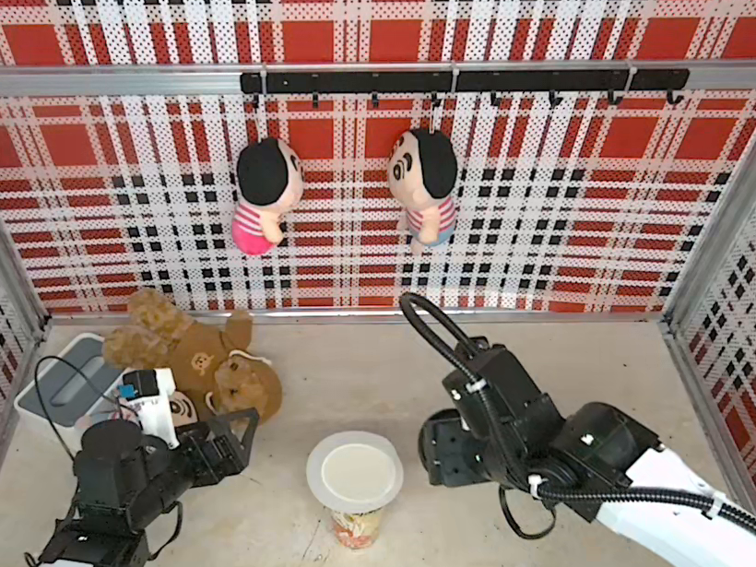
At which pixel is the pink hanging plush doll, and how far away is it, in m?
(268, 178), 0.945 m
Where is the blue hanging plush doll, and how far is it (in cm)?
(422, 162), 93.4 cm
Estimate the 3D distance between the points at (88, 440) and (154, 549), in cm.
14.5
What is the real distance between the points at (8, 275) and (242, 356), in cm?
44.8
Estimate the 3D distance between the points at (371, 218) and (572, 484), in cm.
73.4
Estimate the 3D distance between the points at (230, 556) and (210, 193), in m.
0.57
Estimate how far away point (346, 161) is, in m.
1.05
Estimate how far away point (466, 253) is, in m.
1.21
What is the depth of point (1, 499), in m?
1.01
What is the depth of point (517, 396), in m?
0.56
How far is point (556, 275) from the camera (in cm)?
123.3
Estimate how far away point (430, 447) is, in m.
0.70
